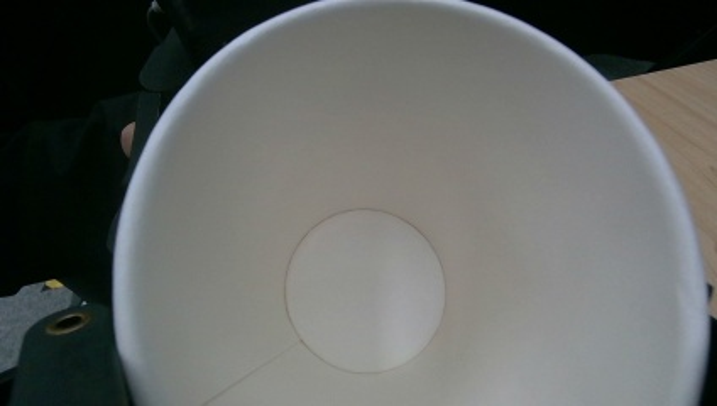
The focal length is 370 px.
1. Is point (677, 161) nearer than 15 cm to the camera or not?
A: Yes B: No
B: No
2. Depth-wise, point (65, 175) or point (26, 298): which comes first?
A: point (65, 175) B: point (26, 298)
A: point (65, 175)
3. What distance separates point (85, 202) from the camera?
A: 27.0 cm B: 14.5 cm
A: 27.0 cm
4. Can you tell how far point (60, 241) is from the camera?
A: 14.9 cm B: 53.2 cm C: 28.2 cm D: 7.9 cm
C: 28.2 cm
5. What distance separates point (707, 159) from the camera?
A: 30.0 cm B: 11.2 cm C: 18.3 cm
A: 30.0 cm
